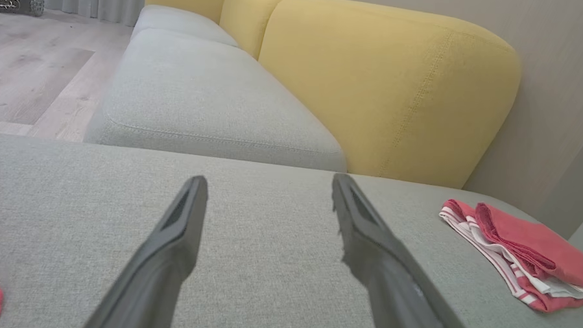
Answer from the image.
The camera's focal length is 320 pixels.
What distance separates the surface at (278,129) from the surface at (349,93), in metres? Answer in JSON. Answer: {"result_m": 0.269}
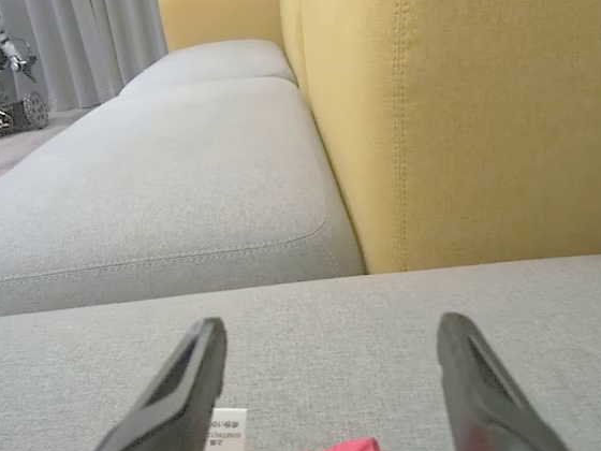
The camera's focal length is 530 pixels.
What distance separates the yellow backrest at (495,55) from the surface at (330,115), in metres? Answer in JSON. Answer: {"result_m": 0.408}
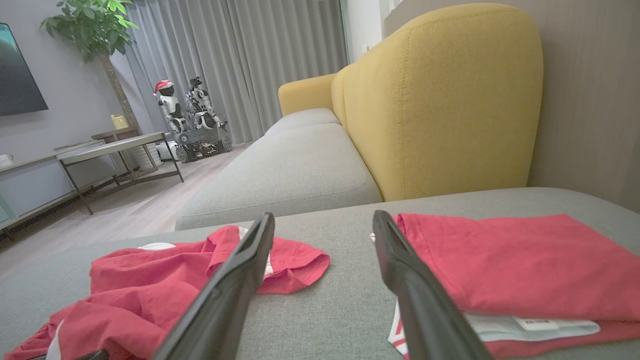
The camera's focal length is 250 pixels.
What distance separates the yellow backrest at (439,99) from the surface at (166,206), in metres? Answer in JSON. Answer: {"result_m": 1.845}
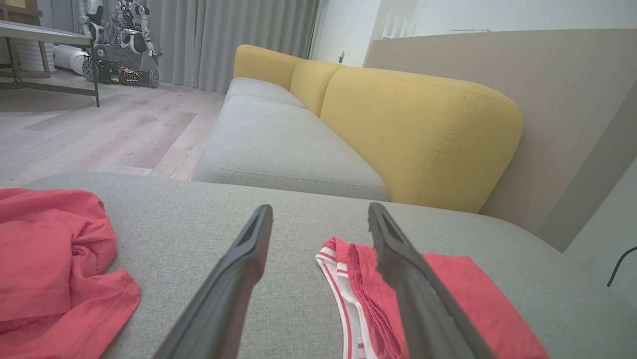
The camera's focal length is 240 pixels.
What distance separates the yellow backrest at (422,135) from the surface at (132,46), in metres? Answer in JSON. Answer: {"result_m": 3.261}
